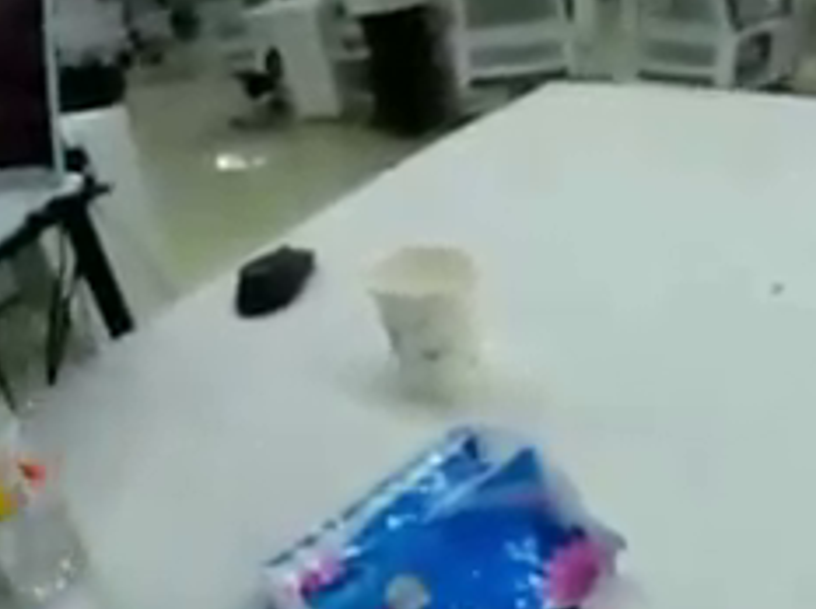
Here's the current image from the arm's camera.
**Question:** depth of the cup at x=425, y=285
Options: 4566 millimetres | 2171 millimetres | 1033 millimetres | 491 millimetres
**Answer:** 491 millimetres

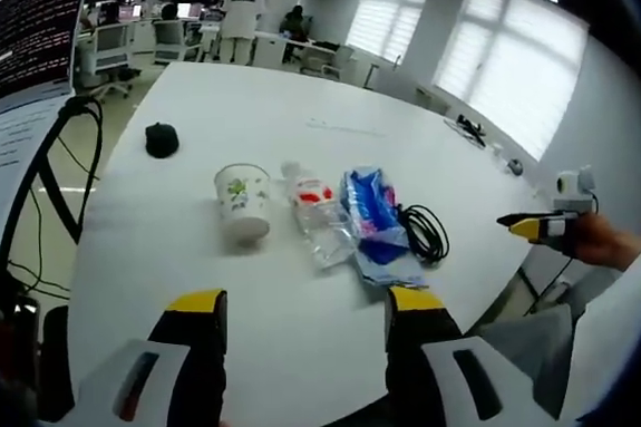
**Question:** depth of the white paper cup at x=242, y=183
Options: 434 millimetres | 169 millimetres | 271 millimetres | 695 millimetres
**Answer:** 271 millimetres

